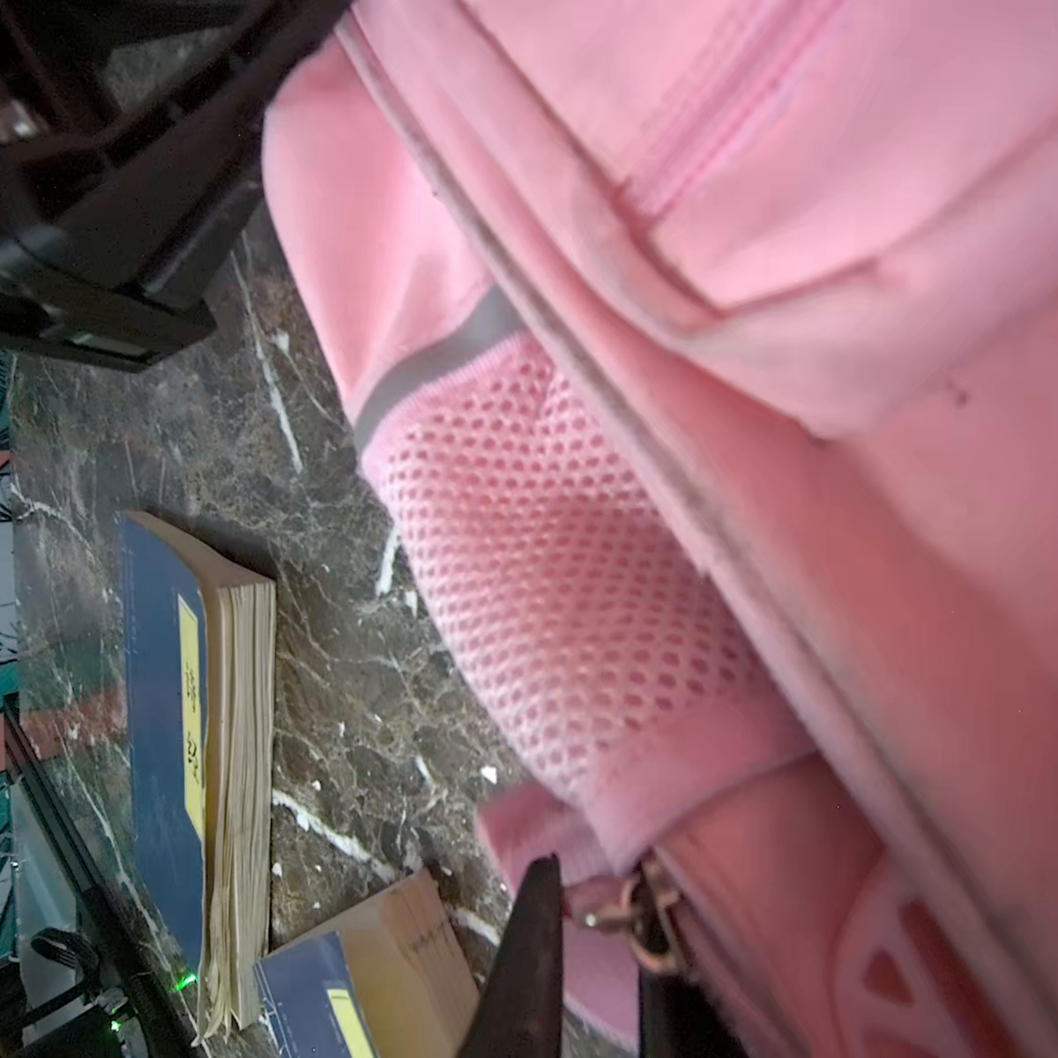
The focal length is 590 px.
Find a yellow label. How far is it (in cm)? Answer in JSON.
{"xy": [185, 614], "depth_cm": 23.1}
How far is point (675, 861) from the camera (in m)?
0.07
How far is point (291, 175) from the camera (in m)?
0.11
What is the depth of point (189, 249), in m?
0.13
